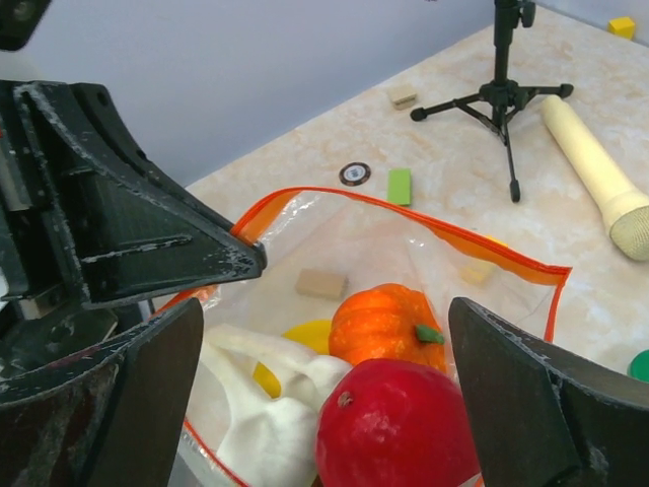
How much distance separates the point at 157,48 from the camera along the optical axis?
554 millimetres

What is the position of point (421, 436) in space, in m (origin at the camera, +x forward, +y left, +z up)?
(0.167, -0.037, -0.074)

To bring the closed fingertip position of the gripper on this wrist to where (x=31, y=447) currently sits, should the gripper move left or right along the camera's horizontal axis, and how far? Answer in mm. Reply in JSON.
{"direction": "left", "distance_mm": 43}

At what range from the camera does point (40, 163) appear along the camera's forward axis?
18.6 centimetres

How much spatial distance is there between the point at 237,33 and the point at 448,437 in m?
0.572

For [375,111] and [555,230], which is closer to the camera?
[555,230]

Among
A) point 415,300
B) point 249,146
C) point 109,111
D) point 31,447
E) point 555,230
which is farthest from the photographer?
point 249,146

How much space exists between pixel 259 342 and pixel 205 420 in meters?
0.180

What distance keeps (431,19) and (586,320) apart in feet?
1.787

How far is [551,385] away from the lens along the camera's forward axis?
8.0 cm

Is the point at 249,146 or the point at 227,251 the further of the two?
the point at 249,146

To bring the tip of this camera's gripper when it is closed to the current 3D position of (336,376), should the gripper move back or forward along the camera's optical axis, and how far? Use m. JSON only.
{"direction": "forward", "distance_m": 0.079}

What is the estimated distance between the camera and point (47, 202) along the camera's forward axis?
0.190 meters

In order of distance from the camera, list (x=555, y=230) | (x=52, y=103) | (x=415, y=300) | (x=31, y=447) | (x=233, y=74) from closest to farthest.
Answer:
(x=31, y=447) → (x=52, y=103) → (x=415, y=300) → (x=555, y=230) → (x=233, y=74)

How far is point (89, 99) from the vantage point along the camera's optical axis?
8.02 inches

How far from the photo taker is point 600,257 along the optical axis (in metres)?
0.398

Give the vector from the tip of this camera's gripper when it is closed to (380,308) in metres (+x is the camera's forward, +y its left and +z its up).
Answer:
(0.098, -0.031, -0.015)

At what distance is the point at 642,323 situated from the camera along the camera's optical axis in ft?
1.157

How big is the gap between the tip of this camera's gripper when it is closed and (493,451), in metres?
0.066

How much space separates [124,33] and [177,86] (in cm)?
8.8

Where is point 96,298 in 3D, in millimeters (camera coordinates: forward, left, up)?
(203, 104, -25)

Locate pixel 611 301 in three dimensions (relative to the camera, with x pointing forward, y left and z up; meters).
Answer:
(0.370, -0.250, -0.051)

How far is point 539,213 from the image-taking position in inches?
17.46

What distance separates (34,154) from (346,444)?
0.575ft

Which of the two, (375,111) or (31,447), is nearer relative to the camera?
(31,447)

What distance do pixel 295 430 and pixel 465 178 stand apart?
0.368 m

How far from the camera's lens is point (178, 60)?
1.883 feet
